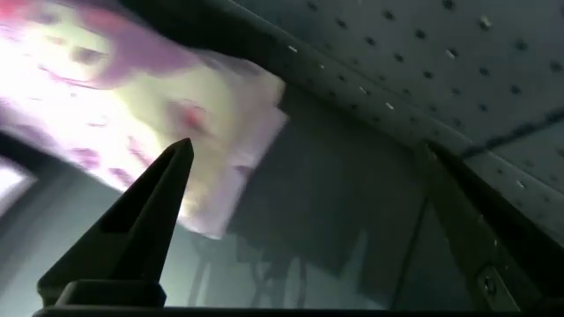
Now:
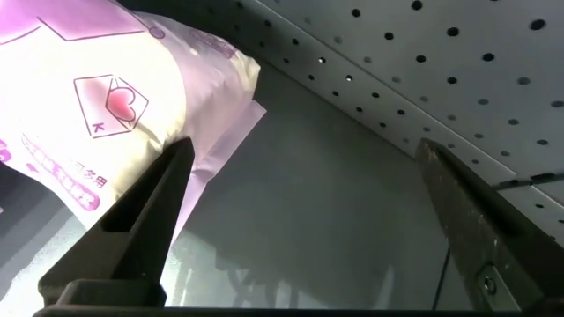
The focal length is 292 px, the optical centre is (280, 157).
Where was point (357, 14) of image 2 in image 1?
[343, 25]
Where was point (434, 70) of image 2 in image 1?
[411, 67]
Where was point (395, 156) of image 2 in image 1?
[389, 147]
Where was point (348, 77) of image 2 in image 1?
[341, 78]
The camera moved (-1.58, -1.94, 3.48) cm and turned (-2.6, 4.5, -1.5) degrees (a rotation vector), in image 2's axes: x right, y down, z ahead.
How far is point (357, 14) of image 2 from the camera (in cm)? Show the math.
Match in image 1: (343, 25)
Lens distortion: small
Corrected for the turn = (343, 25) rotated by (2.6, -4.5, 1.5) degrees = (324, 12)
Parallax in x = 324 - 357 = -33 px
Pixels from centre = 324 - 280 = 44 px
Depth = (focal length × move right - pixels from centre × move ahead) / parallax = (292 × (-1.58) - 44 × 3.48) / (-33) = (-461.36 - 153.12) / (-33) = -614.48 / (-33) = 18.6 cm
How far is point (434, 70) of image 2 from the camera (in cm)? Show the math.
Match in image 1: (411, 67)
Lens distortion: small
Corrected for the turn = (411, 67) rotated by (2.6, -4.5, 1.5) degrees = (388, 59)
Parallax in x = 388 - 434 = -46 px
Pixels from centre = 388 - 280 = 108 px
Depth = (focal length × move right - pixels from centre × move ahead) / parallax = (292 × (-1.58) - 108 × 3.48) / (-46) = (-461.36 - 375.84) / (-46) = -837.2 / (-46) = 18.2 cm
